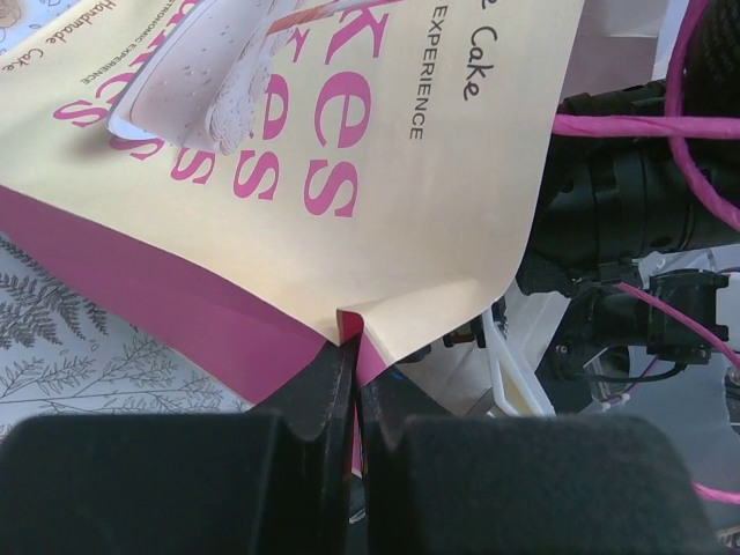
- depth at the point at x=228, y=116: 17.9 cm
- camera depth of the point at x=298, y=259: 14.5 cm
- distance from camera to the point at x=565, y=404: 49.5 cm
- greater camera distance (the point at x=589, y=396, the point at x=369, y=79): The point at x=589, y=396
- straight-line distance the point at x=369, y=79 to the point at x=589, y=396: 49.5 cm
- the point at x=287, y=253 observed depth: 14.7 cm
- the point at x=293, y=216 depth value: 15.1 cm
